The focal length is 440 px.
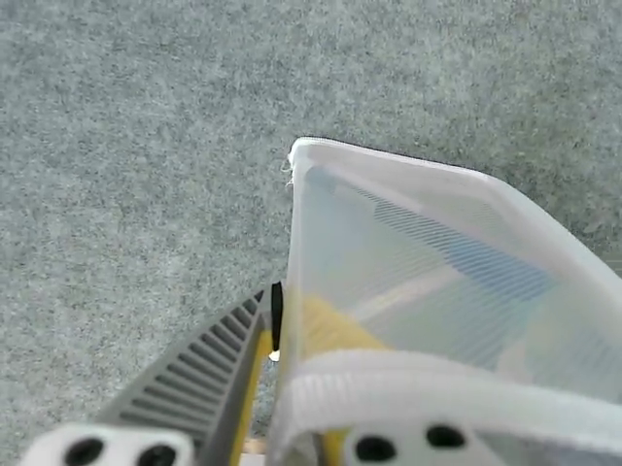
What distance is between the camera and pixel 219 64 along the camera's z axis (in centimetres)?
21.8

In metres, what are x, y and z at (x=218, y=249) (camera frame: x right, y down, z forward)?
(-0.050, 0.008, 0.234)

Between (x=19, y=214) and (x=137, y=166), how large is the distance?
63 mm

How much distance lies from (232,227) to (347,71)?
10.1cm

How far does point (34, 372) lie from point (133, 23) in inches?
7.35

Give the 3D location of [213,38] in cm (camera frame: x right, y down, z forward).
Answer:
(-4.8, -9.6, 21.5)

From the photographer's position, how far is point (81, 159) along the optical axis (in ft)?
0.72

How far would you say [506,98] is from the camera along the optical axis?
0.784ft

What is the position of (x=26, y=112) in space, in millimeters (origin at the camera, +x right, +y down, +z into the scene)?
(-137, -59, 211)

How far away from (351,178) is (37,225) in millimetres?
159

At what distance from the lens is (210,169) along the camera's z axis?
0.23m

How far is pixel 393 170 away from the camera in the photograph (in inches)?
8.53

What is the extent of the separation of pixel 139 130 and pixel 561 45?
0.23 metres

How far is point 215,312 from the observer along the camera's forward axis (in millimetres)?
240

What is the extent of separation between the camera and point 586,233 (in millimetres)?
261

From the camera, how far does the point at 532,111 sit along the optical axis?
24.2 centimetres

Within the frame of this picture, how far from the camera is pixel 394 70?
0.23m

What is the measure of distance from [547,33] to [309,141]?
140 millimetres
